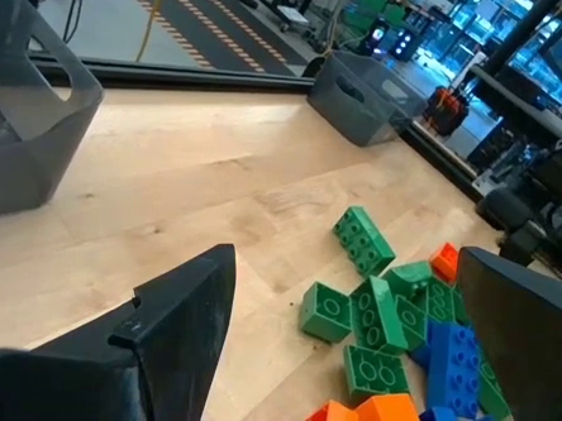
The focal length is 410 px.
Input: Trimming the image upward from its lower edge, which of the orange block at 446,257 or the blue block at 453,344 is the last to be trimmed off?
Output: the orange block
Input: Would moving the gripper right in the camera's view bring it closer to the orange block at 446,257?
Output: yes
